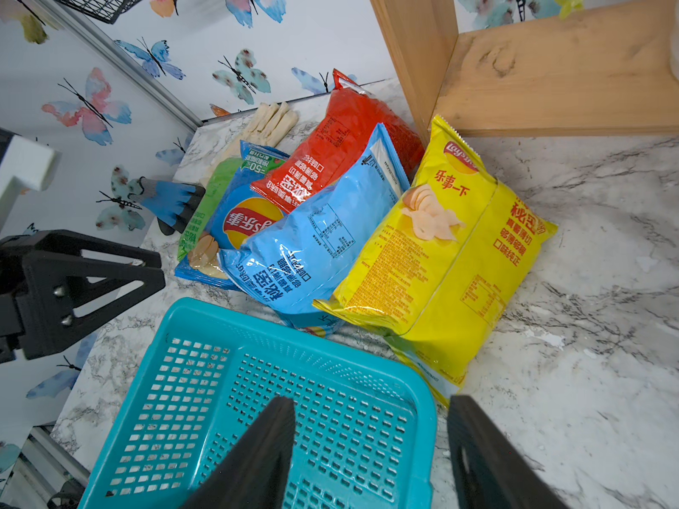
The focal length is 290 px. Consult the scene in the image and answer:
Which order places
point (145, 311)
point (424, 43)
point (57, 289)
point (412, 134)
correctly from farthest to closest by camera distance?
point (145, 311) → point (412, 134) → point (424, 43) → point (57, 289)

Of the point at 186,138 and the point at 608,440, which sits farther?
the point at 186,138

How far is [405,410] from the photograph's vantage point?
0.967 feet

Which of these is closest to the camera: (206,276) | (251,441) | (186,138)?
(251,441)

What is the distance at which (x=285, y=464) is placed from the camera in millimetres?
92

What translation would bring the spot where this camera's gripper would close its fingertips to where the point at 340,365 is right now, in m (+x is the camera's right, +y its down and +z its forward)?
(-0.006, 0.047, 0.174)

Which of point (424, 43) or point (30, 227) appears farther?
point (30, 227)

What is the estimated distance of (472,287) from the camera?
248 millimetres

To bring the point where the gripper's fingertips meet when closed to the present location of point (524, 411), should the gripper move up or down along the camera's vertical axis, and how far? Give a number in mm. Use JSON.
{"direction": "down", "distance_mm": 85}

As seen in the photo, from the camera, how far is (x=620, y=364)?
0.227m

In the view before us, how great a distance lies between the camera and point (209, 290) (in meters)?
0.527

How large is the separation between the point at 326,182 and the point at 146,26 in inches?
23.07

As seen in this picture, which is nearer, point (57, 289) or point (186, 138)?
point (57, 289)

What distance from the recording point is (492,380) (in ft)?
0.888

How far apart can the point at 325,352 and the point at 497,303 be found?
0.163m

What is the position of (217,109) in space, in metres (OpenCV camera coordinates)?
(-0.315, -0.356, 0.779)

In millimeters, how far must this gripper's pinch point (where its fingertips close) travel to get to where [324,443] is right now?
273

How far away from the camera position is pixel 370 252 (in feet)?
0.853

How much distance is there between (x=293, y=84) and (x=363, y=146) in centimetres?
36.9

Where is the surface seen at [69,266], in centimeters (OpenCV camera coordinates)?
(-18.1, 0.8, 20.9)

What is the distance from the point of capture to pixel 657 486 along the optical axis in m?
0.194

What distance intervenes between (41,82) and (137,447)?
69.9cm

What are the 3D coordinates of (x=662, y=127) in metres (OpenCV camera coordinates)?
(0.269, -0.099, 0.213)

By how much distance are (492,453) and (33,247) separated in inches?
11.59

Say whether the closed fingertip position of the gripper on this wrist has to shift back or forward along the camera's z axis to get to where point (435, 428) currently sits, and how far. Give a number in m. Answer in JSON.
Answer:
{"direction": "forward", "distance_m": 0.085}

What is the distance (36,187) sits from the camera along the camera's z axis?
208mm

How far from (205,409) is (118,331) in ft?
1.138
